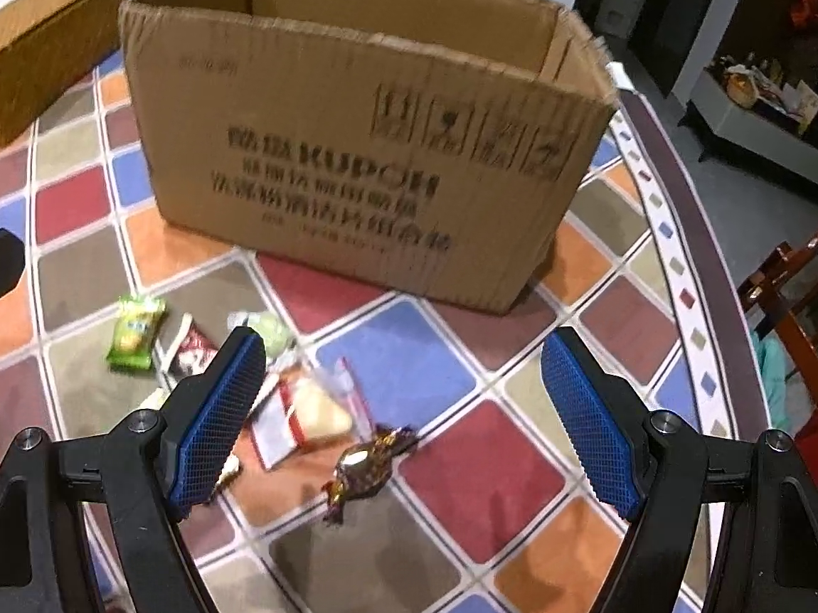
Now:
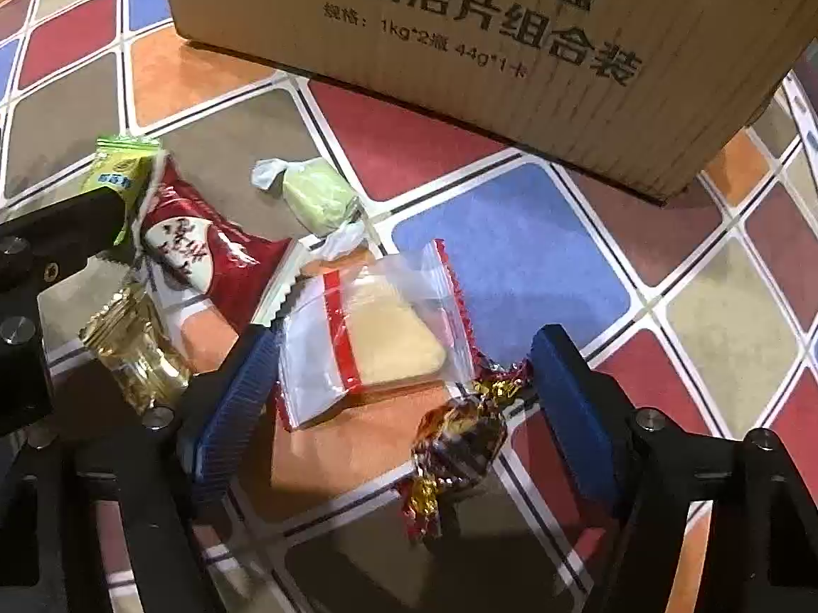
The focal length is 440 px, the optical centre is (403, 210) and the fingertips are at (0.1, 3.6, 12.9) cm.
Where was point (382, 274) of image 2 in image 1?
[311, 378]
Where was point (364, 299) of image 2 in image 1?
[303, 392]
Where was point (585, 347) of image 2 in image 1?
[442, 413]
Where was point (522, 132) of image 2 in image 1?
[394, 282]
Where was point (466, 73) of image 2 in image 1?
[352, 252]
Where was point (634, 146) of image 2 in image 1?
[463, 286]
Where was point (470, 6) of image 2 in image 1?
[347, 217]
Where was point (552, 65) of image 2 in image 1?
[401, 246]
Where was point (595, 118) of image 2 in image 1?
[435, 272]
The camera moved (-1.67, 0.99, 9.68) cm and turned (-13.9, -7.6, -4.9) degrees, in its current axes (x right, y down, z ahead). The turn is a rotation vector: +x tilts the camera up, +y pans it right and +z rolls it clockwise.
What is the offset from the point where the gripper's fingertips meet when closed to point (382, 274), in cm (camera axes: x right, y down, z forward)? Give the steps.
In image 1: (311, 378)
Lens distortion: too large to triangulate
Depth ≈ 12.7 cm
Right of the camera = (x - centre x) × depth / focal length = (382 - 403) × 12.7 / 440 = -0.6 cm
Down from the camera = (y - centre y) × depth / focal length = (274 - 210) × 12.7 / 440 = 1.8 cm
Offset = (right, down, depth) - fingertips = (-0.6, 1.8, 12.7) - (0.1, 3.6, 12.9) = (-0.7, -1.8, -0.2) cm
Between the fingers? maybe
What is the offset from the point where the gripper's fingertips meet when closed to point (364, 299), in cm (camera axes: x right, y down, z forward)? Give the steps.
In image 1: (303, 392)
Lens distortion: too large to triangulate
Depth ≈ 12.1 cm
Right of the camera = (x - centre x) × depth / focal length = (364 - 403) × 12.1 / 440 = -1.1 cm
Down from the camera = (y - centre y) × depth / focal length = (299 - 210) × 12.1 / 440 = 2.4 cm
Offset = (right, down, depth) - fingertips = (-1.1, 2.4, 12.1) - (0.1, 3.6, 12.9) = (-1.2, -1.2, -0.8) cm
Between the fingers? maybe
